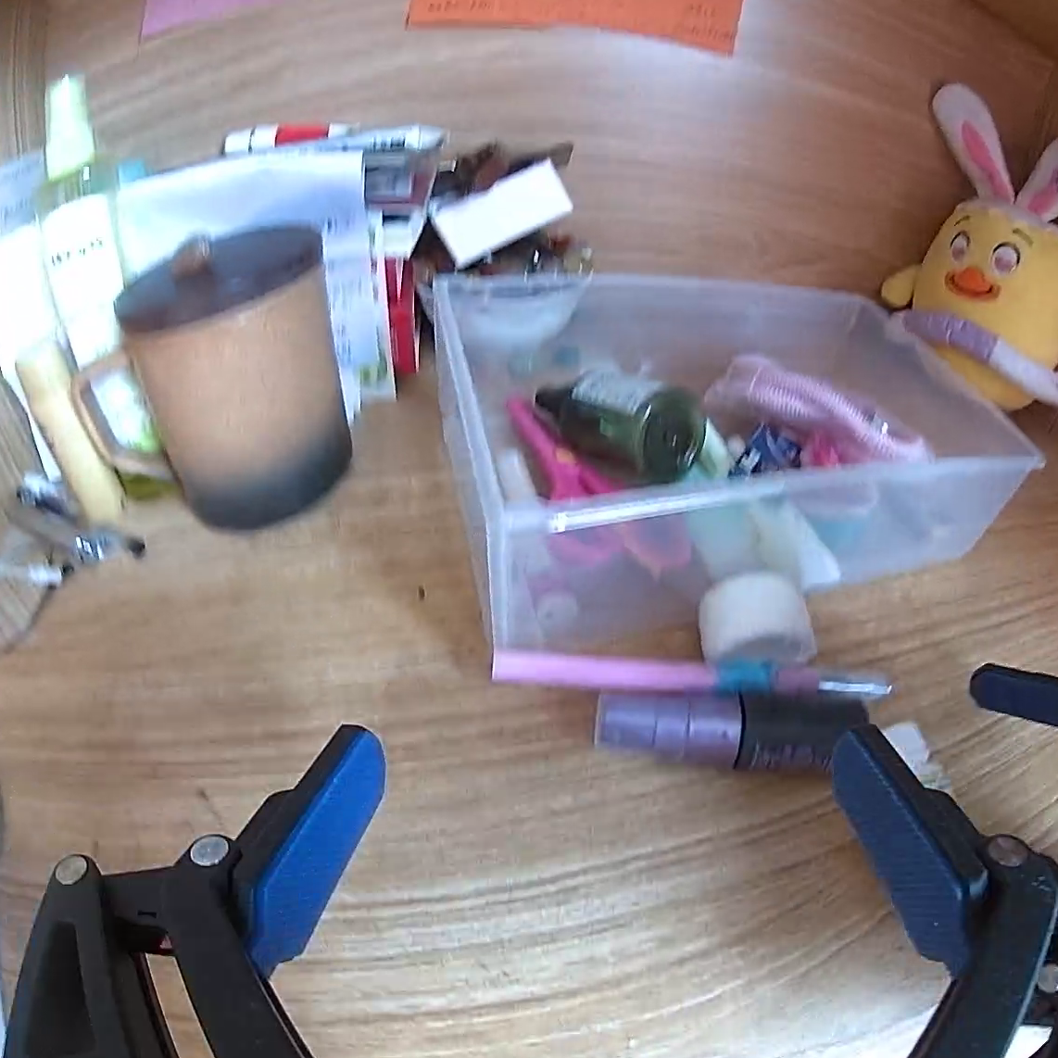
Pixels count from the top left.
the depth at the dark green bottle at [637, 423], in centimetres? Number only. 21
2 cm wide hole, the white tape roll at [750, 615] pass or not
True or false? false
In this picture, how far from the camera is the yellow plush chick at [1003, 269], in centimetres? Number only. 30
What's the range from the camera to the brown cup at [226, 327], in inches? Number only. 6
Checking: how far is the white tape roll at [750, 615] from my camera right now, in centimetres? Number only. 18
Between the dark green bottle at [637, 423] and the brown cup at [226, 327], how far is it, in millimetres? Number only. 157
